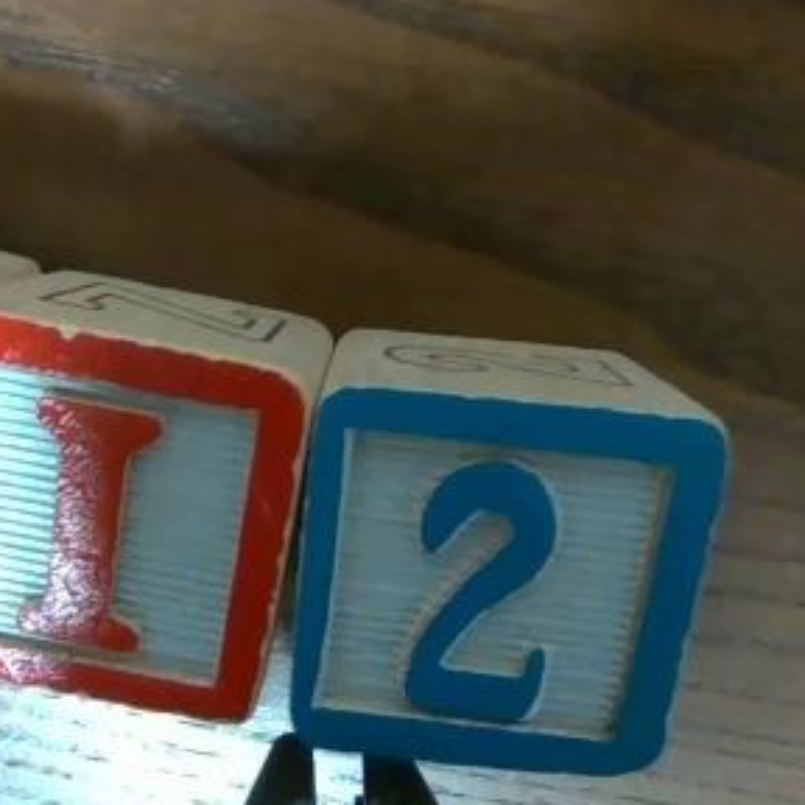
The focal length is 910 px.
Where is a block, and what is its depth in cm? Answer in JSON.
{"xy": [518, 465], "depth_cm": 6.5}
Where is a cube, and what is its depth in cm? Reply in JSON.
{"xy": [113, 395], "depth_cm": 6.6}
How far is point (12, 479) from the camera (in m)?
0.068
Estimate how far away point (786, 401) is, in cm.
9.2
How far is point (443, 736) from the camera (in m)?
0.071
